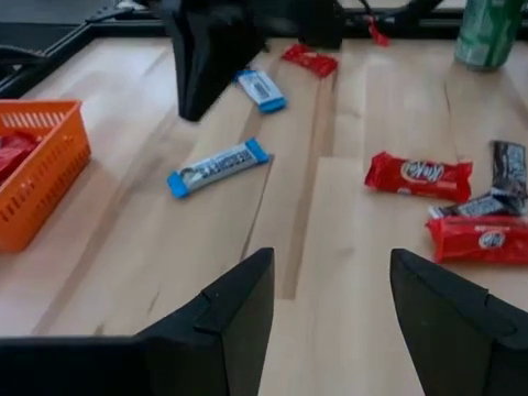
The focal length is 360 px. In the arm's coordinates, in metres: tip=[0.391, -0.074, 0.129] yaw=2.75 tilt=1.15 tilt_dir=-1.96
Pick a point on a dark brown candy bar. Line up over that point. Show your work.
Dark brown candy bar: at (509, 185)
Spot straight below the gripper: below the image
Error right in the image ≈ 0.163 m
Error up in the image ≈ 0.160 m
Image right, in the arm's axes = (cos(yaw), sin(yaw)) = (cos(2.75), sin(2.75)) = (-0.924, 0.382)
Image up, in the arm's axes = (-sin(yaw), cos(yaw)) = (-0.382, -0.924)
Move = error right · image right + error up · image up = 0.163 · (-0.924, 0.382) + 0.160 · (-0.382, -0.924) = (-0.212, -0.086) m
Target = tip + move = (0.391, -0.074) + (-0.212, -0.086) = (0.179, -0.160) m
Length of the move = √((-0.212)² + (-0.086)²) = 0.229 m
Lined up already (within 0.02 m)? 0.229 ≥ 0.02, so no
